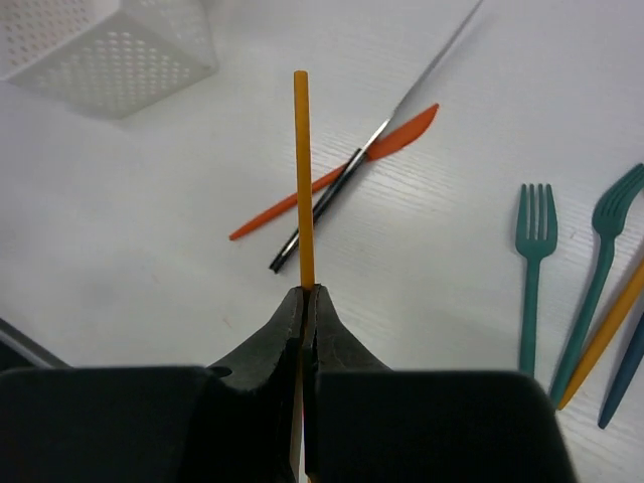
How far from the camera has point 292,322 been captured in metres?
0.10

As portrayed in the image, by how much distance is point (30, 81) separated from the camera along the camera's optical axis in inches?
11.16

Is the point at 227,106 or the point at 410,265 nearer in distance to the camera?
the point at 410,265

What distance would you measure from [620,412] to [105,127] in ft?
1.52

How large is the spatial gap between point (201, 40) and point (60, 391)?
34.4 cm

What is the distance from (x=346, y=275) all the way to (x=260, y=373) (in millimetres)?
226

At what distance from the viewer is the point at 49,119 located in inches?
15.88

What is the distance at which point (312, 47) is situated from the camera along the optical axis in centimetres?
30.2

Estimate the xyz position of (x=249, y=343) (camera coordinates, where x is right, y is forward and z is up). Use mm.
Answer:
(-17, 93, -23)

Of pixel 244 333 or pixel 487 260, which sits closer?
pixel 487 260

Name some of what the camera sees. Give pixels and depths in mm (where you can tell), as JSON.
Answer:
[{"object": "black-handled metal knife", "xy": [382, 131], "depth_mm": 284}, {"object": "orange stick", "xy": [301, 181]}]

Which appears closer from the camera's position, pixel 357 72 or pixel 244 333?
pixel 357 72

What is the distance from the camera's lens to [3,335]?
432 millimetres

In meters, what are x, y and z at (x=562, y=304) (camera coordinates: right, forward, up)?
(0.150, 0.247, -0.037)

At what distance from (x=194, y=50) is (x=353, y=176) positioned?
159 millimetres

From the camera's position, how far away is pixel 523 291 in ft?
0.84

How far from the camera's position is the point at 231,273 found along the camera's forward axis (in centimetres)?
33.1

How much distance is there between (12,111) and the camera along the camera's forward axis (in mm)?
423
